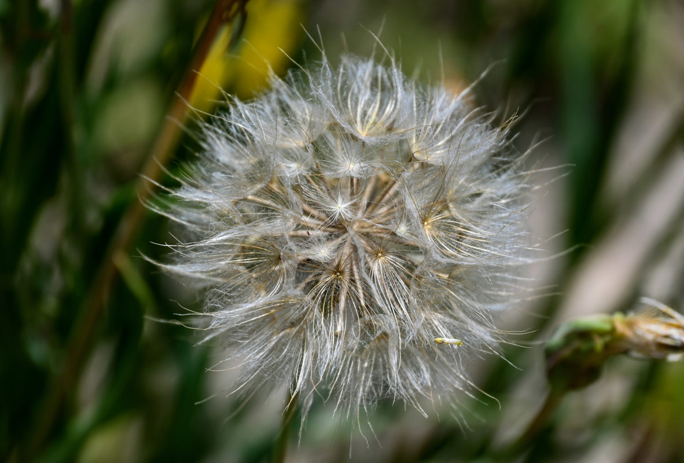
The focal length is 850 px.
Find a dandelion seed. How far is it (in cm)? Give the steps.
Pixel: (353, 235)
Edge pixels: (203, 150), (501, 336)
Size in the image = sqrt((501 - 203)^2 + (336 - 150)^2) = 351 px
True size ≈ 3.8 cm
Depth = focal length * true size / size in the image = 850 * 3.8 / 351 = 9.2 cm
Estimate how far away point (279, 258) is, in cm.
9.2
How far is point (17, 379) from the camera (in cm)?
11.8
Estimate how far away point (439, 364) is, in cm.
9.5
